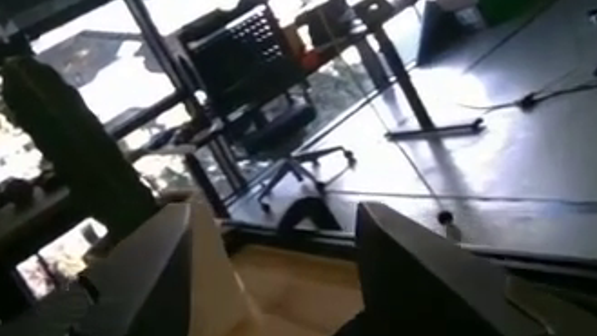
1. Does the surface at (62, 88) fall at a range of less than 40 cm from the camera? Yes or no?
no
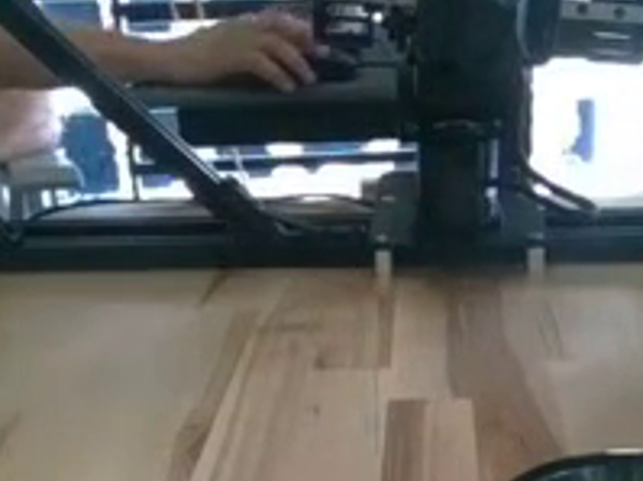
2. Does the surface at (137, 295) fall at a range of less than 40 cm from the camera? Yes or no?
no
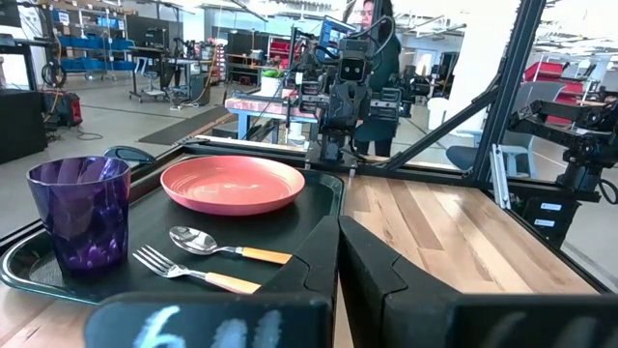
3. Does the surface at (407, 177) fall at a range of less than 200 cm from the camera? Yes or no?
yes
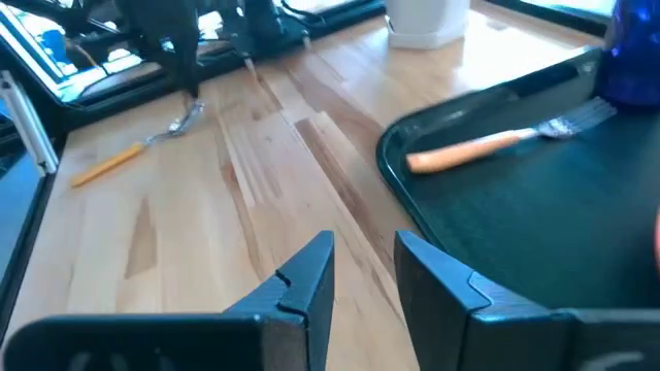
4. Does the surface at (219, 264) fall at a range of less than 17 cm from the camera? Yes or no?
no
